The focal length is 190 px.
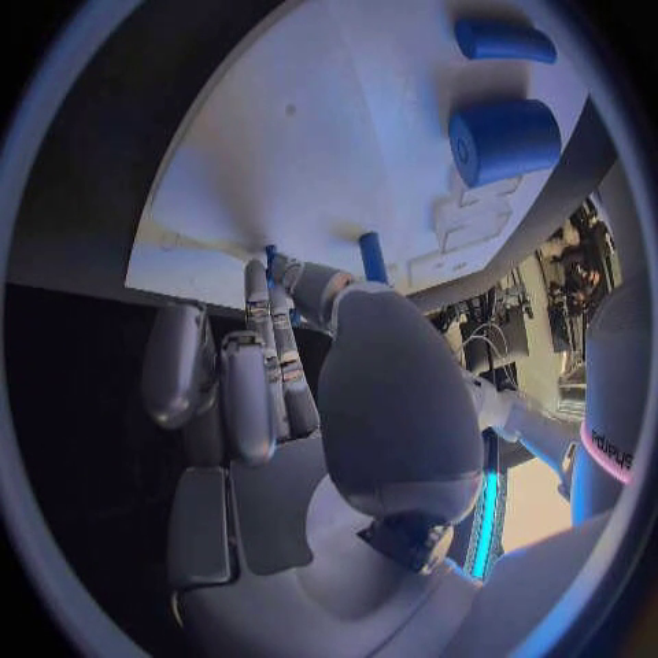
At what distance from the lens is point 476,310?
69.2cm

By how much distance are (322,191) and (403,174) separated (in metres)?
0.051

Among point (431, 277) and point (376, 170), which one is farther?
point (431, 277)

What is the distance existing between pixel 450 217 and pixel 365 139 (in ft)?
0.301

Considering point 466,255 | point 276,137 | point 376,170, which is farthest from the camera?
point 466,255

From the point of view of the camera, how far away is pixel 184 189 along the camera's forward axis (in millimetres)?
66

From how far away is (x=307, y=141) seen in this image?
6.8cm

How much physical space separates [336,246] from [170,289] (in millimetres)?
178

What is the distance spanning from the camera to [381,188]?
101mm

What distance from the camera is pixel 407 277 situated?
0.249 meters

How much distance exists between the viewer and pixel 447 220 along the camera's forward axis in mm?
119

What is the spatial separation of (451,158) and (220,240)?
15.8cm

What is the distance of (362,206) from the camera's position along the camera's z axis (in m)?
0.114

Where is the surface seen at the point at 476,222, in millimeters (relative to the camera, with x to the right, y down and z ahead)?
(130, -72, 115)

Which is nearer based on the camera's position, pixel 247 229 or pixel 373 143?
pixel 373 143

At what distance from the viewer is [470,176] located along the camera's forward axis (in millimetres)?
62

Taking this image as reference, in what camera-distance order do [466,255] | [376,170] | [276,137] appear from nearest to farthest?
[276,137] → [376,170] → [466,255]

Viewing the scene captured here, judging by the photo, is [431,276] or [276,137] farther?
[431,276]

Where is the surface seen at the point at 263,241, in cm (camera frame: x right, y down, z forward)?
(-4.3, -5.0, 12.4)

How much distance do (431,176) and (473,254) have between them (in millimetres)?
184

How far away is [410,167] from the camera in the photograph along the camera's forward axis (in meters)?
0.088

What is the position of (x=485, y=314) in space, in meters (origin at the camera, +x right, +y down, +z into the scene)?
(0.720, -0.049, 0.631)
